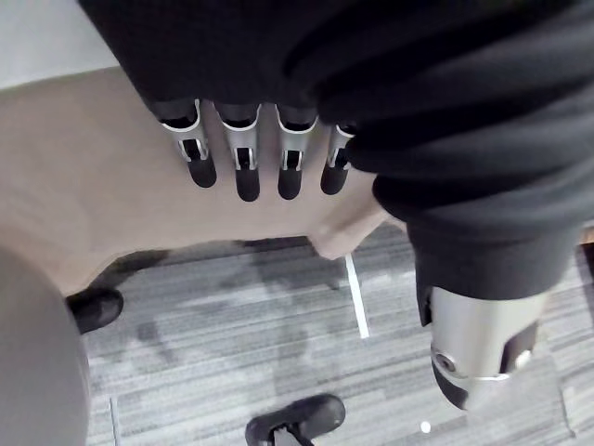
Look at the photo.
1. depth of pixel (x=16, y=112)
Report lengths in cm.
11.9 centimeters
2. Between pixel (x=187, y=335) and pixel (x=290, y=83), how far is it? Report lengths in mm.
551 millimeters
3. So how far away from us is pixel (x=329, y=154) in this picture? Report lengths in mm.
141 millimeters
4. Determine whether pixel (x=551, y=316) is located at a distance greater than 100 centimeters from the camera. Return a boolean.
false
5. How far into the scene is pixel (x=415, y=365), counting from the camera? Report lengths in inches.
24.0 inches
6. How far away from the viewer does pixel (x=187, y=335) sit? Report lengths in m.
0.519 meters
